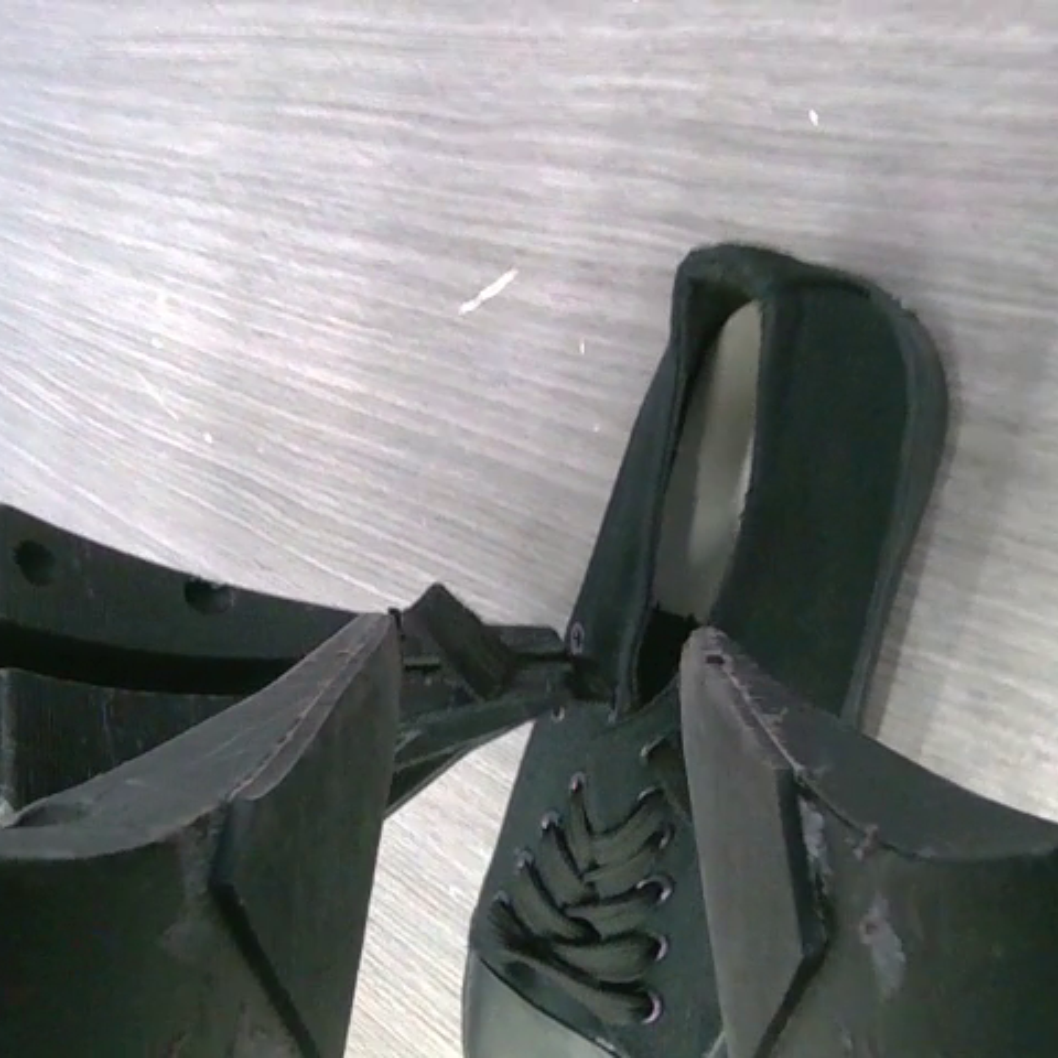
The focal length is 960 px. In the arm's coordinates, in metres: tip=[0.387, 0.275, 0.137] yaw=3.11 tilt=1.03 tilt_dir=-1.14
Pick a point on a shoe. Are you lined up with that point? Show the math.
Shoe: pixel (774, 483)
Spot straight below the gripper: (825, 597)
Offset right in the picture ≈ 0.011 m (measured parallel to the ground, though from here the point appears left of the landing spot)
Offset up in the picture ≈ 0.026 m
Picture right, in the arm's axes = (cos(yaw), sin(yaw)) = (cos(3.11), sin(3.11)) = (-1.000, 0.032)
Picture up, in the arm's axes = (-sin(yaw), cos(yaw)) = (-0.032, -1.000)
Move = offset right × picture right + offset up × picture up = 0.011 × (-1.000, 0.032) + 0.026 × (-0.032, -1.000) = (-0.012, -0.026) m
New position = tip + move = (0.387, 0.275) + (-0.012, -0.026) = (0.375, 0.249) m
Length of the move = √((-0.012)² + (-0.026)²) = 0.029 m
Lined up (within 0.02 m)? 0.029 ≥ 0.02, so no
